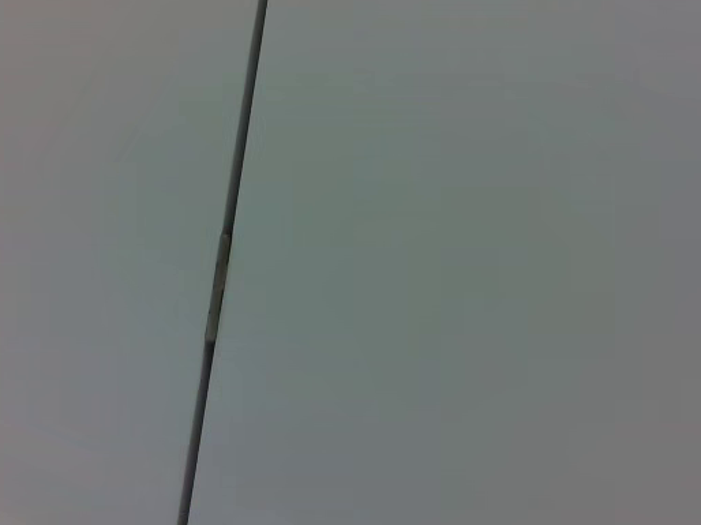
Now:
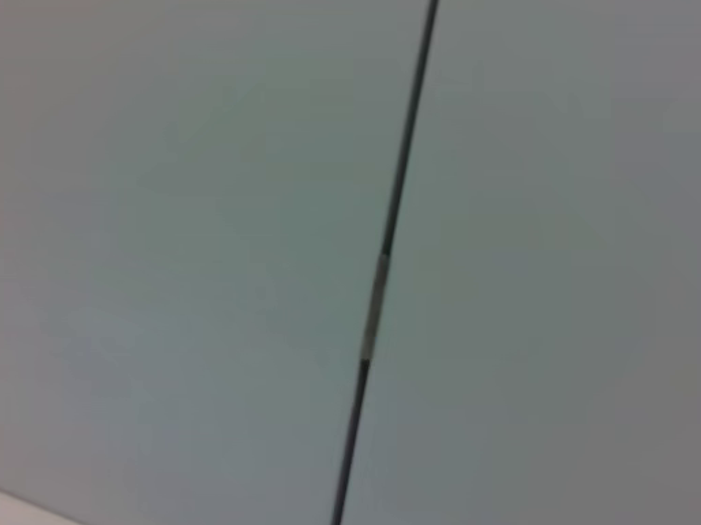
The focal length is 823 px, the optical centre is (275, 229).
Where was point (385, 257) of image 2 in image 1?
[226, 236]
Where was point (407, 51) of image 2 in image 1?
[240, 28]
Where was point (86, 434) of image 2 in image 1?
out of view
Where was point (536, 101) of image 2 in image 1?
[365, 78]
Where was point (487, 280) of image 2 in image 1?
[325, 257]
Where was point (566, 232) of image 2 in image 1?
[397, 207]
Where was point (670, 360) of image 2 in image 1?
[495, 329]
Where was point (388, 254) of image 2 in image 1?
[229, 234]
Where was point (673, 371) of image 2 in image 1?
[498, 340]
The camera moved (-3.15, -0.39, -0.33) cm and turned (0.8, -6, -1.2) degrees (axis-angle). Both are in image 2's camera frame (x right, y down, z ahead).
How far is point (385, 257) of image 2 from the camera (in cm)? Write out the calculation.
Same point in image 1: (226, 236)
Lens distortion: small
With the camera's turn undone = (226, 236) rotated by (-0.8, 6, 1.2) degrees = (312, 247)
Parallax in x = 312 - 385 = -73 px
Pixels from centre = 312 - 275 = 37 px
Depth = (focal length * move right - pixels from centre * move ahead) / parallax = (823 * (-3.15) - 37 * (-0.33)) / (-73) = (-2592.45 - (-12.21)) / (-73) = -2580.24 / (-73) = 35.3 cm
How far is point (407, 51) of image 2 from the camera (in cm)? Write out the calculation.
Same point in image 1: (240, 28)
Lens distortion: small
With the camera's turn undone = (240, 28) rotated by (-0.8, 6, 1.2) degrees = (330, 40)
Parallax in x = 330 - 407 = -77 px
Pixels from centre = 330 - 275 = 55 px
Depth = (focal length * move right - pixels from centre * move ahead) / parallax = (823 * (-3.15) - 55 * (-0.33)) / (-77) = (-2592.45 - (-18.15)) / (-77) = -2574.3 / (-77) = 33.4 cm
